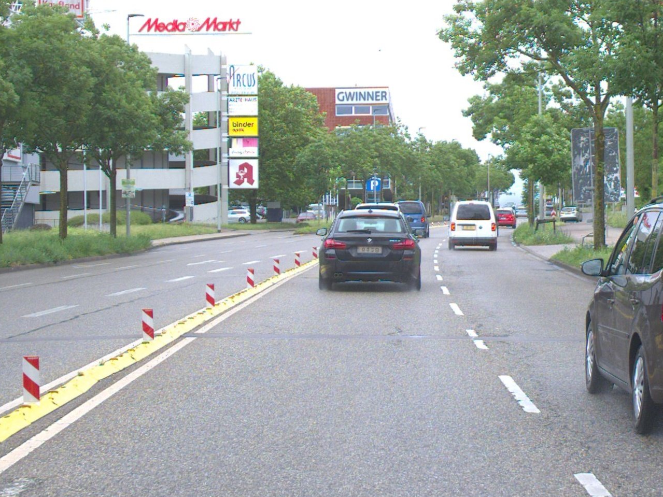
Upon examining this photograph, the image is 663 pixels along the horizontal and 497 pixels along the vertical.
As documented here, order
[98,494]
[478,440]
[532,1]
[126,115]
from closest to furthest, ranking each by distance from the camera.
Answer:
[98,494] → [478,440] → [532,1] → [126,115]

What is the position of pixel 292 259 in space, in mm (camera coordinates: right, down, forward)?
(-805, 232, 36702)

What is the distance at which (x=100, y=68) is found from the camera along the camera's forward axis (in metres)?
56.1

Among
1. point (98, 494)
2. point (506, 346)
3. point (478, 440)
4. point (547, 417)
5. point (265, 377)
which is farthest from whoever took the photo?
point (506, 346)

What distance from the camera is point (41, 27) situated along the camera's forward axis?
57100 mm

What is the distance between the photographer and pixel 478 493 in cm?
946

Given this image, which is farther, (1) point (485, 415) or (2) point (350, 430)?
(1) point (485, 415)

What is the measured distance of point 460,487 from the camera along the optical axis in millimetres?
9729

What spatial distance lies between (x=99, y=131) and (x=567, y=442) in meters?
54.9

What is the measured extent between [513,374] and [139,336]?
19.4 ft

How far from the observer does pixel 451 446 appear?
11.2 meters

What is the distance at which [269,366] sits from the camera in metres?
16.9

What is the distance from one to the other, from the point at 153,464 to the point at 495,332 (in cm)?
1105

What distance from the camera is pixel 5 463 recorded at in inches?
407

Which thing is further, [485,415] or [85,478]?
[485,415]

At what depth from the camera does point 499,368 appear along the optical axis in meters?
16.5

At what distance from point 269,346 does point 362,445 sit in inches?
303

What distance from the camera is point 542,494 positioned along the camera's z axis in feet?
30.9

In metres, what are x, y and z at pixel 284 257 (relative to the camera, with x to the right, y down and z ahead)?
(-0.96, 0.19, 36.61)

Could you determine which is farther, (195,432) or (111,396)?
(111,396)

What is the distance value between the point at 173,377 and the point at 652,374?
5.24m

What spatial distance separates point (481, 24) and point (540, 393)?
3323 cm

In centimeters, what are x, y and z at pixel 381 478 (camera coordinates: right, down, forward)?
(28, 130, 1007)
